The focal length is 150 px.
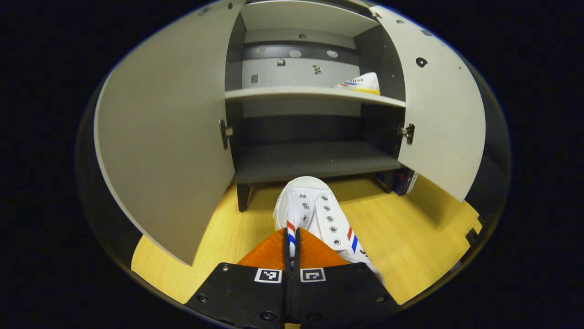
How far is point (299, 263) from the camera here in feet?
0.23

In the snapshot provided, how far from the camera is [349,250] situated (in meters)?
0.11

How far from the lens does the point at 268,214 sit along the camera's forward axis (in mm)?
329

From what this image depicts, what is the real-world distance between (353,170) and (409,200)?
277 mm

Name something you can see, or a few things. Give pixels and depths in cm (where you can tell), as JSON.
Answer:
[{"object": "desk", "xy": [410, 237]}, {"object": "shoe cabinet", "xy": [315, 160], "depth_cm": 33.2}, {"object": "white shoe", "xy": [319, 214]}]

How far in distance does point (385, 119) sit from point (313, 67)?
0.32 meters

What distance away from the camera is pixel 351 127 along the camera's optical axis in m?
0.49

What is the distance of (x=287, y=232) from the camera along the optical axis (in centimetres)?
11.9

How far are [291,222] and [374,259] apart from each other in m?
0.22

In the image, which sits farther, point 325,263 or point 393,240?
point 393,240

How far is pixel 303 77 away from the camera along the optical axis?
1.397 feet

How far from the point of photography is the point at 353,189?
1.351 feet

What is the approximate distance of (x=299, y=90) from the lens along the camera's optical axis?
0.22 m

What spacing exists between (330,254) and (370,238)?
0.23 metres

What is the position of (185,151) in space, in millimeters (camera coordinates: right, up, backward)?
(-115, 19, -125)

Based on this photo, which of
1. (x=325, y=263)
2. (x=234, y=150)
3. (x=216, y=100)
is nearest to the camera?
(x=325, y=263)

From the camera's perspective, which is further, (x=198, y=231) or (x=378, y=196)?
(x=378, y=196)

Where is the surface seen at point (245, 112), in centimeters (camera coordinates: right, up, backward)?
(-15.1, 19.9, -42.9)
